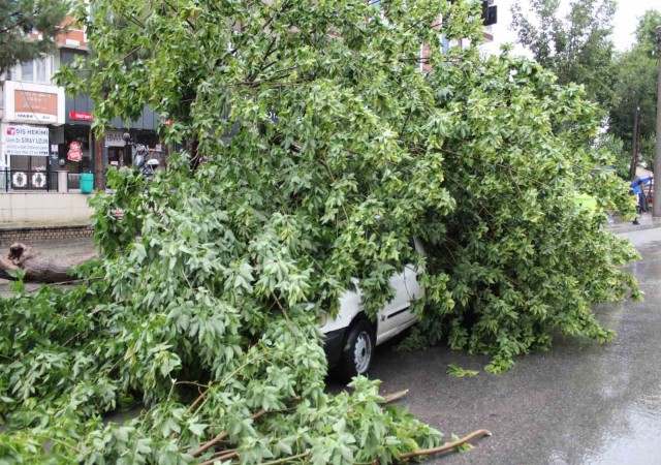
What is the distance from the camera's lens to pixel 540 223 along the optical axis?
263 inches

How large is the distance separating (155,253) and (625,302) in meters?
7.86

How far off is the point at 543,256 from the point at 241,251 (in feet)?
11.0

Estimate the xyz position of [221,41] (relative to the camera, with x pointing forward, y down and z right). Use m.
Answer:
(6.61, -2.02, -1.16)

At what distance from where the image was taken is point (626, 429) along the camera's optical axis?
4781 mm

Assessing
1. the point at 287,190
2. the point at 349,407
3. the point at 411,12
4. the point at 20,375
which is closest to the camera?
the point at 349,407

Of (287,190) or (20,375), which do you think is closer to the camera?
(20,375)

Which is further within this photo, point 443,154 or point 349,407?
point 443,154

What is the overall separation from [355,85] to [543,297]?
10.2 feet

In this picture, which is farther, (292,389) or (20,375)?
(20,375)

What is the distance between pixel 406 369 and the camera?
21.4 feet

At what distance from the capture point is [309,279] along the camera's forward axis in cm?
504

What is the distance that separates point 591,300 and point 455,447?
146 inches

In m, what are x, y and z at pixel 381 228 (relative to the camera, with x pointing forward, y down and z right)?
(5.82, -0.03, 0.48)

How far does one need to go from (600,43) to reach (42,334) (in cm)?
2171

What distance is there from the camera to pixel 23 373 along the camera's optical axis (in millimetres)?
5180

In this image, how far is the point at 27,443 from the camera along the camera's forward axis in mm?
3449

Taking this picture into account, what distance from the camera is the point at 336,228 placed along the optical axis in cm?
587

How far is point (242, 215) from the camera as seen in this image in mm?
5641

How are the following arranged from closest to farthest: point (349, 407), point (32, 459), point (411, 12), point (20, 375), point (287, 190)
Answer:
point (32, 459) → point (349, 407) → point (20, 375) → point (287, 190) → point (411, 12)

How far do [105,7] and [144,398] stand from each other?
4.42 metres

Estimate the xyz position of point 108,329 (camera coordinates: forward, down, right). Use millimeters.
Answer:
(5656, 877, -2012)

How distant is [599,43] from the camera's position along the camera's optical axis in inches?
861
